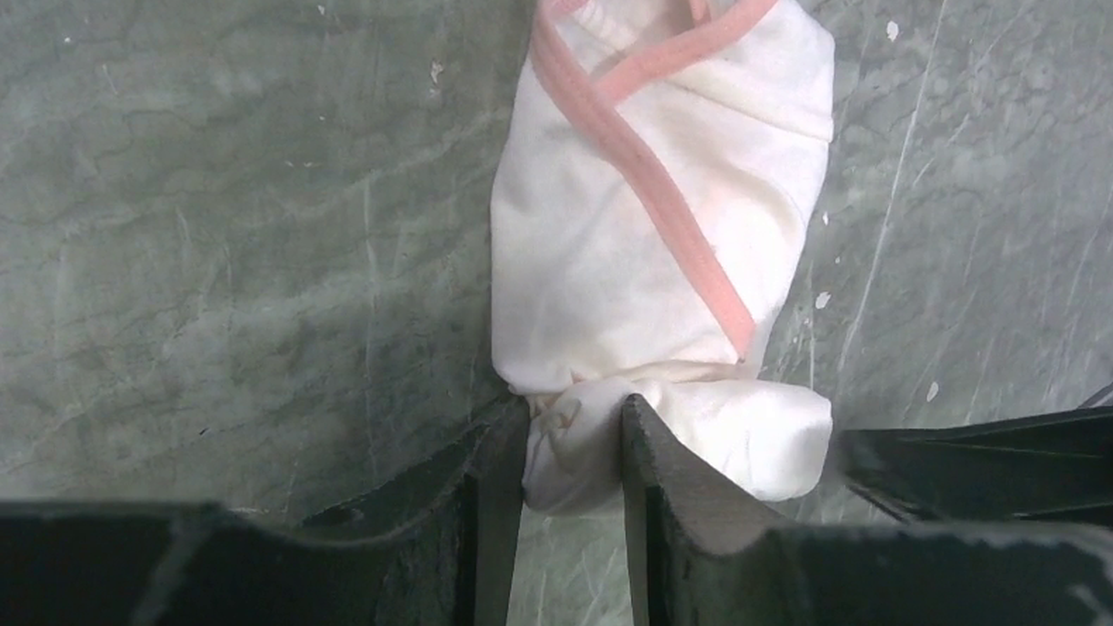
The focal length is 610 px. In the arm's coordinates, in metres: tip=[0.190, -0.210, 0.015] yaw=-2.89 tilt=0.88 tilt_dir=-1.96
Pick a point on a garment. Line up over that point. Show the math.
Garment: at (661, 168)
Spot straight below the gripper: (570, 402)
Offset right in the image ≈ 0.025 m
Offset up in the image ≈ 0.056 m
Image right, in the arm's axes = (cos(yaw), sin(yaw)) = (cos(-2.89), sin(-2.89)) = (-0.969, -0.249)
Image up, in the arm's axes = (-sin(yaw), cos(yaw)) = (0.249, -0.969)
Move = offset right · image right + offset up · image up = 0.025 · (-0.969, -0.249) + 0.056 · (0.249, -0.969) = (-0.010, -0.060) m
Target = tip + move = (0.190, -0.210) + (-0.010, -0.060) = (0.180, -0.270) m
Length of the move = √((-0.010)² + (-0.060)²) = 0.061 m
Lined up before the move (within 0.02 m)? 0.061 ≥ 0.02, so no
